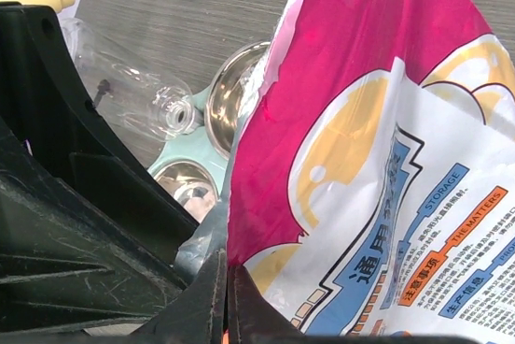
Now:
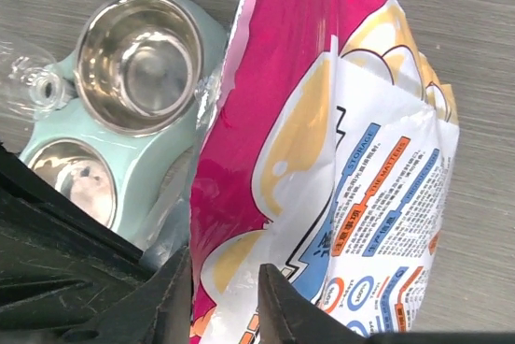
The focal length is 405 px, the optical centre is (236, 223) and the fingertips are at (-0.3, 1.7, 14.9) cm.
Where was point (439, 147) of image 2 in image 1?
out of view
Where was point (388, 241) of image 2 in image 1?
[473, 306]
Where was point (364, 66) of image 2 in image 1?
[449, 100]
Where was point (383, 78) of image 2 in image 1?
[473, 115]
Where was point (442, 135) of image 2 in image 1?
out of view
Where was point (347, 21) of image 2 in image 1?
[426, 49]
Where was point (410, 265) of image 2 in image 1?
[503, 343]
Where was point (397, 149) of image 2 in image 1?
[490, 199]
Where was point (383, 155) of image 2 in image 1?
[472, 203]
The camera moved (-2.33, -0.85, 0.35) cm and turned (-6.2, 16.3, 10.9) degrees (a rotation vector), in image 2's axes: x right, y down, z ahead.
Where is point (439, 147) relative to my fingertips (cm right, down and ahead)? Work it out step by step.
Same point in image 1: out of view, so can't triangulate
Depth ≈ 21.1 cm
Right of the camera = (x - centre x) × depth / focal length = (439 - 236) × 21.1 / 405 = 10.6 cm
Down from the camera = (y - centre y) × depth / focal length = (147 - 223) × 21.1 / 405 = -4.0 cm
From the fingertips = (right, down, depth) - fingertips = (10.6, -4.0, 21.1) - (-0.3, 1.7, 14.9) = (10.9, -5.7, 6.2) cm
Between the fingers? no
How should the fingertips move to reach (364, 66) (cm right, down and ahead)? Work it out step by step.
Same point in image 1: (449, 100)
Lens distortion: small
With the camera's turn undone = (449, 100) rotated by (6.2, -16.3, -10.9) degrees = (295, 38)
Disparity in x = 295 - 364 = -69 px
Pixels from centre = 295 - 236 = 59 px
Depth = (focal length × move right - pixels from centre × move ahead) / disparity = (405 × (-2.33) - 59 × 0.35) / (-69) = (-943.65 - 20.65) / (-69) = -964.3 / (-69) = 14.0 cm
Right of the camera = (x - centre x) × depth / focal length = (364 - 236) × 14.0 / 405 = 4.4 cm
Down from the camera = (y - centre y) × depth / focal length = (66 - 223) × 14.0 / 405 = -5.4 cm
From the fingertips = (right, down, depth) - fingertips = (4.4, -5.4, 14.0) - (-0.3, 1.7, 14.9) = (4.7, -7.1, -0.9) cm
Between the fingers? no
